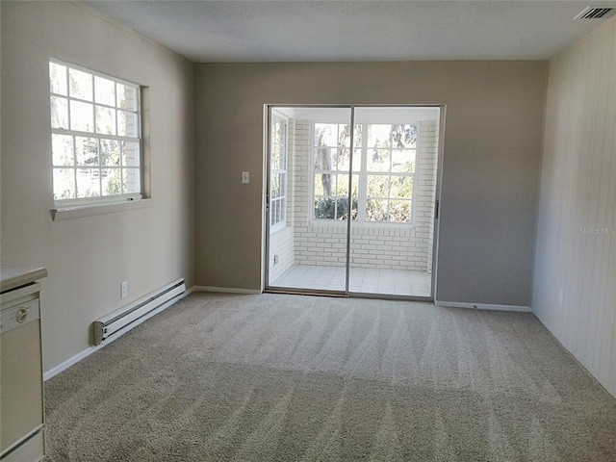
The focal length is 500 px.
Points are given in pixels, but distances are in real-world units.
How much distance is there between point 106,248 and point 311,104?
2.46 metres

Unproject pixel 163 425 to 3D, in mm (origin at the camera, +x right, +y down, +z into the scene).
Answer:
(-740, 996, 2551)

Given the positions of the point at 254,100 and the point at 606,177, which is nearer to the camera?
the point at 606,177

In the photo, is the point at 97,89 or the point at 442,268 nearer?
the point at 97,89

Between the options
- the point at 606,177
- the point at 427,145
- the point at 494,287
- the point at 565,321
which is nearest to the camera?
the point at 606,177

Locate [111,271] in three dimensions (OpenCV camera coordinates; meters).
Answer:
(-1.49, 0.31, 3.77)

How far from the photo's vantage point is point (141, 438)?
7.98ft

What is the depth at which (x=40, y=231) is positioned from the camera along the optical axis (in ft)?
9.75

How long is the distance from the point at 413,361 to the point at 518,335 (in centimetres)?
116

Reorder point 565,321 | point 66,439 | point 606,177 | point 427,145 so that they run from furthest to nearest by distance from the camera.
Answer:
point 427,145
point 565,321
point 606,177
point 66,439

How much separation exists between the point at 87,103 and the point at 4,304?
2.10m

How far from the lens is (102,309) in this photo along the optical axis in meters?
3.68

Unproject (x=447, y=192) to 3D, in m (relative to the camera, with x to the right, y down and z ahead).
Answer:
(1.36, -0.38, 4.86)

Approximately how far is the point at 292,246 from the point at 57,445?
4.75m

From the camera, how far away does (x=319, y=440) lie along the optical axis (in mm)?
2453

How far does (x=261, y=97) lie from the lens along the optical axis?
507 cm

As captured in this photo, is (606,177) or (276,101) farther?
(276,101)

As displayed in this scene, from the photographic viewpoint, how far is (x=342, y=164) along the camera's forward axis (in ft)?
22.3

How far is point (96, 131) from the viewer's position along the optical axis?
3.63 metres

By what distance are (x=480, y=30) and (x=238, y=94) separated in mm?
2458

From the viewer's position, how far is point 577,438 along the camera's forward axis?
2.52 m

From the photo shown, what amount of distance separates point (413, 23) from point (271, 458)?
2936 mm

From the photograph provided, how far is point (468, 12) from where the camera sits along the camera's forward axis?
3.25m
